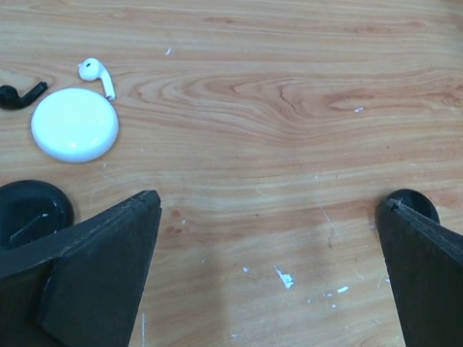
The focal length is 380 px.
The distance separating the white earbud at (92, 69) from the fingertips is 18.2 centimetres.
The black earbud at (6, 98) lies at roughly 23.2 centimetres from the camera.
